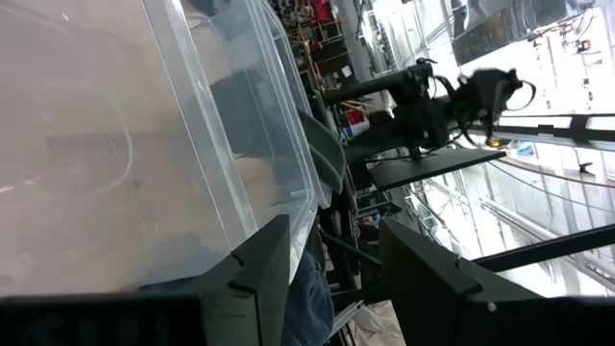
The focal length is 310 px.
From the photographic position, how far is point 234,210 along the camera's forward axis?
0.11m

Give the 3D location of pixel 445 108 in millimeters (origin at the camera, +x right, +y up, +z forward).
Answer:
(201, 100, 462)

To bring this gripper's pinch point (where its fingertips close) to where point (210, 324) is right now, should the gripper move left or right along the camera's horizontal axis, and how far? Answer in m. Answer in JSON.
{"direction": "left", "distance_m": 0.022}

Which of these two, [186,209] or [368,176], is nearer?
[186,209]

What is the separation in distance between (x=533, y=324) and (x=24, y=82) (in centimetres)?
23.8

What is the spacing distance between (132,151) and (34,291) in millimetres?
110

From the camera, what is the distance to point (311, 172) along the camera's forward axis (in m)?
0.31

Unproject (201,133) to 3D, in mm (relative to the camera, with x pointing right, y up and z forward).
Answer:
(-37, 15, 107)

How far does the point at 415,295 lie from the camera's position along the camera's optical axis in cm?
7.9

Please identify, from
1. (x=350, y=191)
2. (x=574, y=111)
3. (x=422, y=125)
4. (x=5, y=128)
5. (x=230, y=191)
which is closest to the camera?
(x=230, y=191)

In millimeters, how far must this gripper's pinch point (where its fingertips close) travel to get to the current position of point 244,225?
34

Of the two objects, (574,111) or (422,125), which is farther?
(574,111)

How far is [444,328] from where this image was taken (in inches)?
2.60

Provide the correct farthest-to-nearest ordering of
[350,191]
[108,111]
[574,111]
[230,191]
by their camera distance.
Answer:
[574,111], [350,191], [108,111], [230,191]

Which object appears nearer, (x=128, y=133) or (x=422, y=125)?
(x=128, y=133)

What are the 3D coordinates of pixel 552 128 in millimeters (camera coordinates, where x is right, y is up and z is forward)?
(1616, 314, 2057)

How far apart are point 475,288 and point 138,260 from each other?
213 mm

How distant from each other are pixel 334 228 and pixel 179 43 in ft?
3.40

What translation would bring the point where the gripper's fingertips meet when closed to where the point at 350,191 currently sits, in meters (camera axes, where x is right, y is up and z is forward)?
(0.138, -0.042, 1.044)

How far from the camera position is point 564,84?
2.59m

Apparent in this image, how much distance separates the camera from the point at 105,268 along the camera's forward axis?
185mm

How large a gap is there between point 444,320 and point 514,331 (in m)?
0.02

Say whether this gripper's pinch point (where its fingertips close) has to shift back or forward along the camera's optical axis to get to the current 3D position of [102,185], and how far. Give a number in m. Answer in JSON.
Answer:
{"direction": "forward", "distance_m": 0.088}

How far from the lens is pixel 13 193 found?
150mm

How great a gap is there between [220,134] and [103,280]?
5.41 inches

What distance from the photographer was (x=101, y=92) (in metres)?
0.22

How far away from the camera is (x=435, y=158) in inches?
47.47
